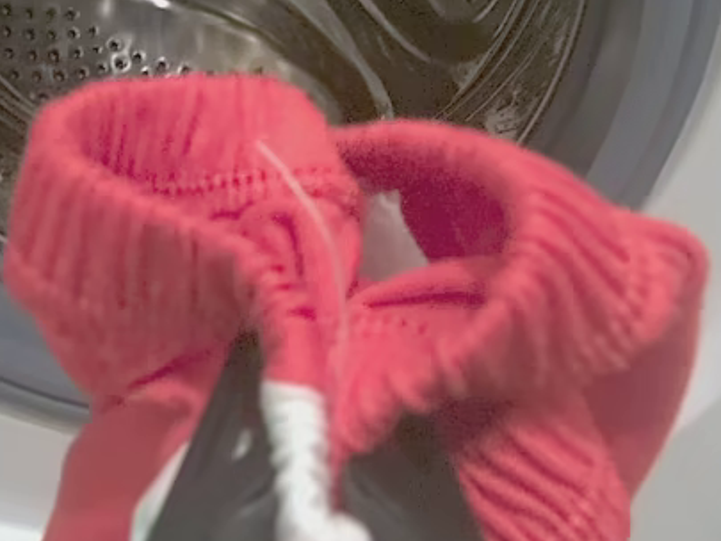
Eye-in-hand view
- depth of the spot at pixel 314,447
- Approx. 8.6 cm
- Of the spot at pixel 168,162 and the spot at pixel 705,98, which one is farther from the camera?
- The spot at pixel 705,98
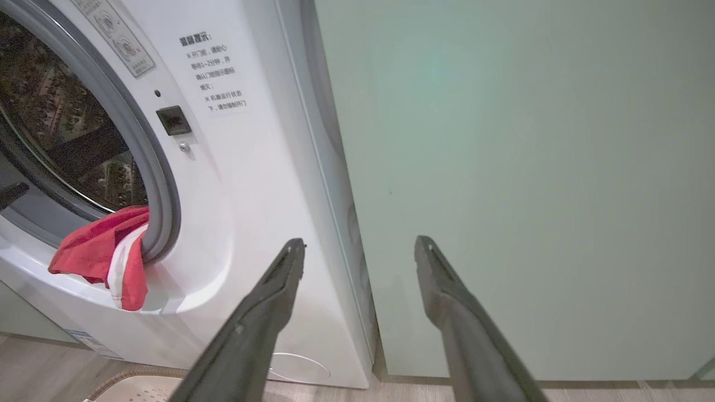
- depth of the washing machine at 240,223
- Approx. 25.2 cm
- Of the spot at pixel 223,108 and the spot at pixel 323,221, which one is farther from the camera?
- The spot at pixel 323,221
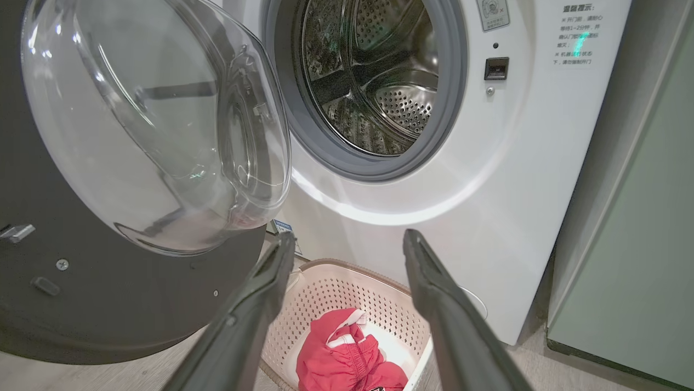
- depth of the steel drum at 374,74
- Approx. 73.8 cm
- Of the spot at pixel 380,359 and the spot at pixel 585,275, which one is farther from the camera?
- The spot at pixel 380,359
